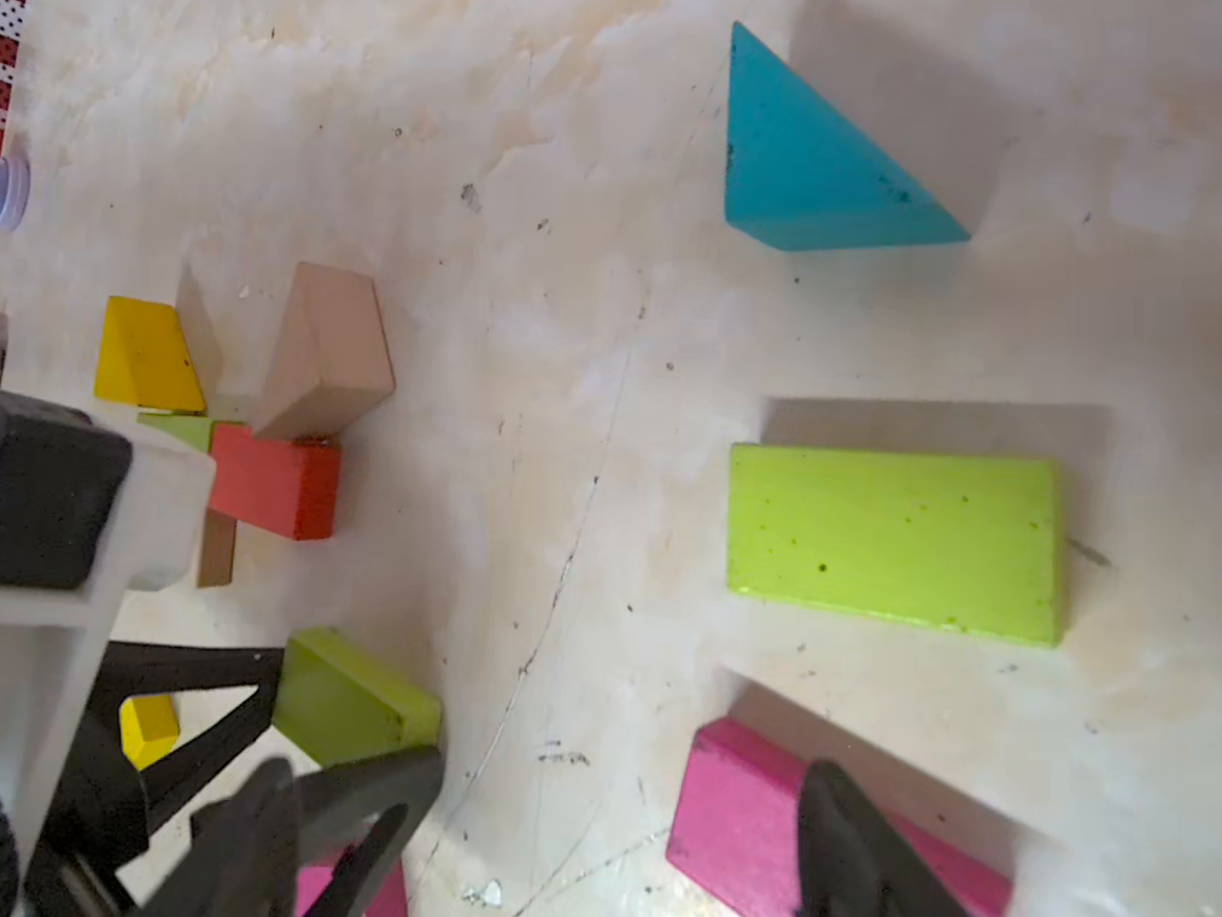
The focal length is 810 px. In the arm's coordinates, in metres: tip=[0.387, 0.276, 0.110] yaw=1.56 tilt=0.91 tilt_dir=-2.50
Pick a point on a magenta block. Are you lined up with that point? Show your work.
Magenta block: pixel (729, 824)
Going straight down, the gripper lands at: (827, 698)
Gap right in the image ≈ -0.018 m
Gap up in the image ≈ -0.023 m
Image right, in the arm's axes = (cos(yaw), sin(yaw)) = (cos(1.56), sin(1.56)) = (0.011, 1.000)
Image up, in the arm's axes = (-sin(yaw), cos(yaw)) = (-1.000, 0.011)
Move = gap right * image right + gap up * image up = -0.018 * (0.011, 1.000) + (-0.023) * (-1.000, 0.011) = (0.023, -0.018) m
Goal = tip + move = (0.387, 0.276) + (0.023, -0.018) = (0.410, 0.258) m
Length of the move = sqrt(0.023^2 + (-0.018)^2) = 0.029 m
Lined up (within 0.02 m)? 0.029 >= 0.02, so no
